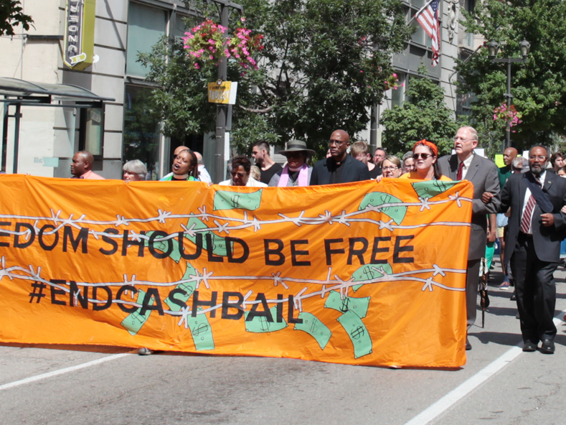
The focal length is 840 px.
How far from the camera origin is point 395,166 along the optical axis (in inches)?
394

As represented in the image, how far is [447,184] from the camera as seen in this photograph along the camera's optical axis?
22.8ft

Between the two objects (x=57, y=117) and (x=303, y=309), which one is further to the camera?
(x=57, y=117)

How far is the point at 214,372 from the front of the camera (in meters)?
6.72

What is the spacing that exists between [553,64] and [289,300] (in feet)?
90.1

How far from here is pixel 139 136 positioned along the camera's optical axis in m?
18.9

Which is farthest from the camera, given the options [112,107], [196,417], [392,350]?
[112,107]

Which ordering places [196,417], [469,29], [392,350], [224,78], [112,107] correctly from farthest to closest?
1. [469,29]
2. [112,107]
3. [224,78]
4. [392,350]
5. [196,417]

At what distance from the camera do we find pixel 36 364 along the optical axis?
6.97 m

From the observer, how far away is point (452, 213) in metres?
6.94

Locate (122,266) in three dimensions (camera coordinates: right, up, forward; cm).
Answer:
(-146, -49, 755)

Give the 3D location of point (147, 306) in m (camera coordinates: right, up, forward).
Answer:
(-1.21, -0.84, 7.43)

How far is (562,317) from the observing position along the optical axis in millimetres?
10187

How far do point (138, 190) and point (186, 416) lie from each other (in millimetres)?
2673

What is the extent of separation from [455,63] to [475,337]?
89.9 ft

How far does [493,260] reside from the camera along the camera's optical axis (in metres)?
17.3

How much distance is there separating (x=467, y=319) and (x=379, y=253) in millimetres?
1409

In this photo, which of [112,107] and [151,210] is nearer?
[151,210]

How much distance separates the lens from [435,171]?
26.2 ft

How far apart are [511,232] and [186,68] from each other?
9720 millimetres

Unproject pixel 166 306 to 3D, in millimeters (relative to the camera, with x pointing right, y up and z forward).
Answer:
(-1032, -831, 7387)

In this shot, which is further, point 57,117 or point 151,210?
point 57,117

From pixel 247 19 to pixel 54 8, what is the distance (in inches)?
156
